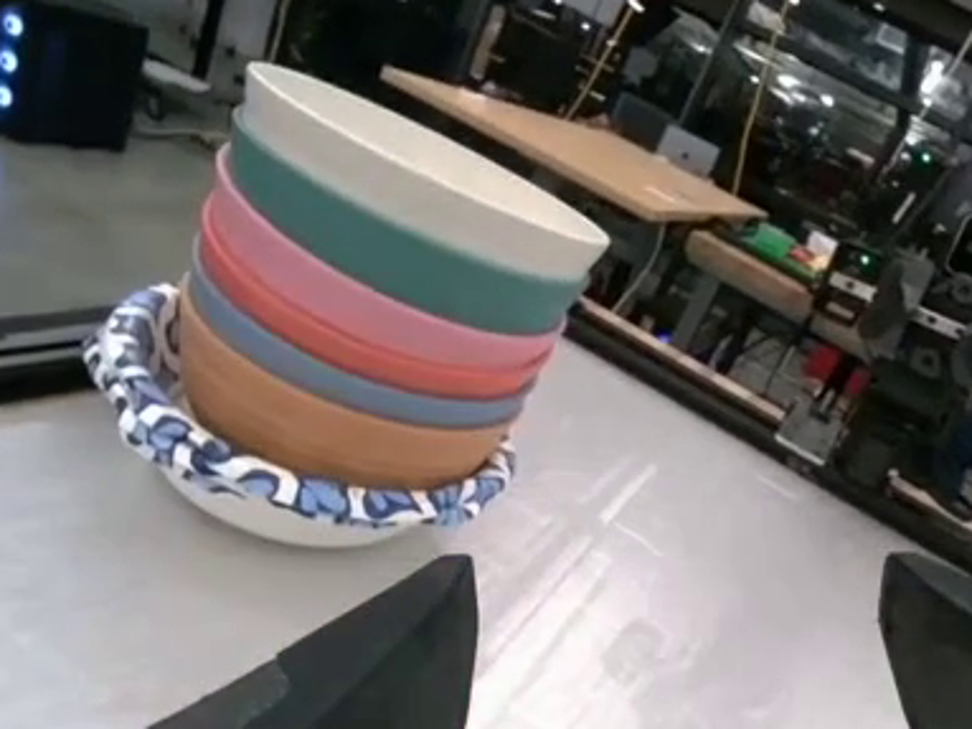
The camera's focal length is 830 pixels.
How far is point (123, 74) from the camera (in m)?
3.089
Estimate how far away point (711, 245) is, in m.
2.275
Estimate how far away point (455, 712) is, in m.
0.096
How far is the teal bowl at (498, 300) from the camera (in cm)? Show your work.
Real span: about 13.4 cm
Opposite edges: (231, 163), (556, 323)
Span in pixels = sqrt((556 - 231)^2 + (323 - 163)^2) = 362 px
Distance = focal length * real span / span in pixels = 830 * 13.4 / 362 = 30.7 cm
